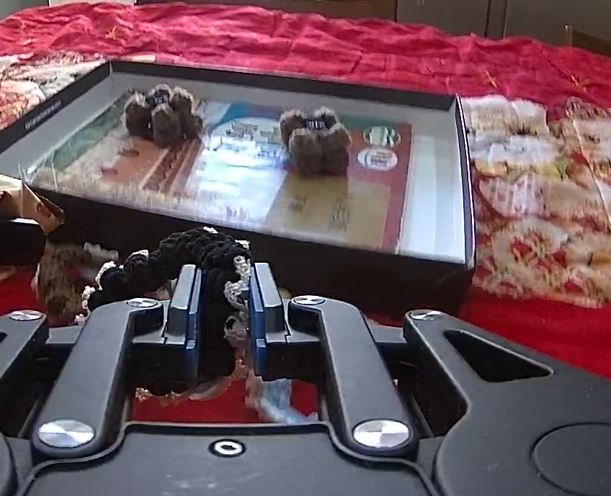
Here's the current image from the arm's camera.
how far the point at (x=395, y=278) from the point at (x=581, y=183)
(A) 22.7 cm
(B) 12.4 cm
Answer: (A) 22.7 cm
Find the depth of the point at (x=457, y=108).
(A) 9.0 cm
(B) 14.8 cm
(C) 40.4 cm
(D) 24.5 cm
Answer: (C) 40.4 cm
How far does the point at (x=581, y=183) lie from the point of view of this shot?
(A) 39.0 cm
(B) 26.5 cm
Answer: (A) 39.0 cm
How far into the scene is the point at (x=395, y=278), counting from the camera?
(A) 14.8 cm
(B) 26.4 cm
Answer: (B) 26.4 cm
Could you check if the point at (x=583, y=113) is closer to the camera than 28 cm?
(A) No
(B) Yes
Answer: (A) No
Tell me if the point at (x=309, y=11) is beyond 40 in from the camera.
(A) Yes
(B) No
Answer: (B) No
